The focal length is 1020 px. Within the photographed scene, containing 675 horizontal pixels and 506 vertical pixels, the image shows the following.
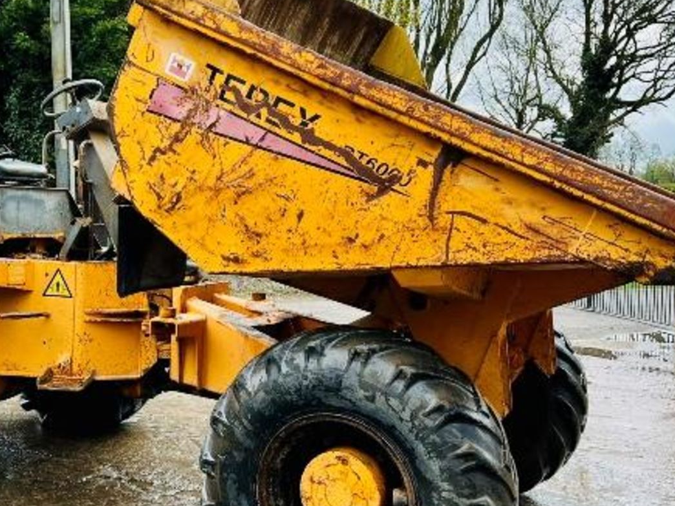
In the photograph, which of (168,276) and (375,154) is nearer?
(375,154)

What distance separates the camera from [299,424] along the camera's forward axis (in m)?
3.35

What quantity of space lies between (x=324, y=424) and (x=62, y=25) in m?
3.08

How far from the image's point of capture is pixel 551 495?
5.29 metres

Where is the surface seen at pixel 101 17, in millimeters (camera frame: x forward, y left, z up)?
(13919, 3259, 3265)

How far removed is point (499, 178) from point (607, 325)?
958cm

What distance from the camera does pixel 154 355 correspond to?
176 inches

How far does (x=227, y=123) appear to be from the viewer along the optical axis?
3346 mm

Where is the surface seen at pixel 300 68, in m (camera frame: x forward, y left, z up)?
(3.20, 0.12, 0.58)

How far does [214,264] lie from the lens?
11.2ft

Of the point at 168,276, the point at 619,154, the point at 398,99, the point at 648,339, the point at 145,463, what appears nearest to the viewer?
the point at 398,99

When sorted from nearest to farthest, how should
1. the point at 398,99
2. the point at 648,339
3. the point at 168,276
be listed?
1. the point at 398,99
2. the point at 168,276
3. the point at 648,339

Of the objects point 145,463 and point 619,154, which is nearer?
point 145,463

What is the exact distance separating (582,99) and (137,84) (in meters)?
26.1

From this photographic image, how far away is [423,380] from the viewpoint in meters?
3.20

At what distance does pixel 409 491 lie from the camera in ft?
10.5

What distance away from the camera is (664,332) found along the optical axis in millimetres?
11809

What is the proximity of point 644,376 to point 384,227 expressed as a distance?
643cm

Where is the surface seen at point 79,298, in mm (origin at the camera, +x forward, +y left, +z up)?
(4291, 1101, -197)

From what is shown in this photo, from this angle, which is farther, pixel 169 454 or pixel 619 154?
pixel 619 154

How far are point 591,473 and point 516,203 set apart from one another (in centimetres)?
311

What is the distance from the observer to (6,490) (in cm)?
485

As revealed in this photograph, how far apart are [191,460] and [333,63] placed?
3023 mm
